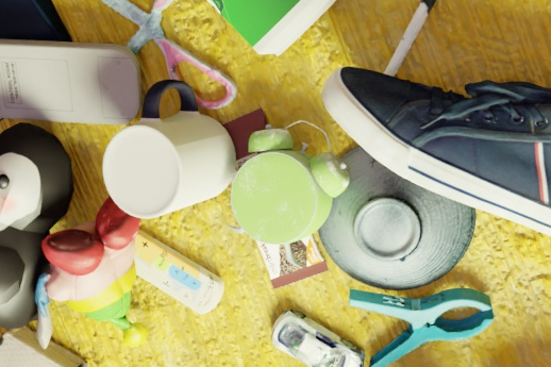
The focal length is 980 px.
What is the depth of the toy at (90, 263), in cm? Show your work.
Opposite edges: (127, 213), (128, 345)
True size ≈ 12.1 cm
Size in pixels = √((128 − 127)² + (345 − 213)²) = 132 px
Distance = focal length × true size ÷ size in pixels = 980 × 12.1 ÷ 132 = 89.8 cm
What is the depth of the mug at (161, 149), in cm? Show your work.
Opposite edges: (167, 80), (167, 214)
True size ≈ 11.6 cm
Size in pixels = 214 − 80 = 134 px
Distance = focal length × true size ÷ size in pixels = 980 × 11.6 ÷ 134 = 84.8 cm
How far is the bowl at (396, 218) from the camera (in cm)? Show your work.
Opposite edges: (334, 200), (456, 265)
True size ≈ 11.7 cm
Size in pixels = √((456 − 334)² + (265 − 200)²) = 138 px
Distance = focal length × true size ÷ size in pixels = 980 × 11.7 ÷ 138 = 83.1 cm
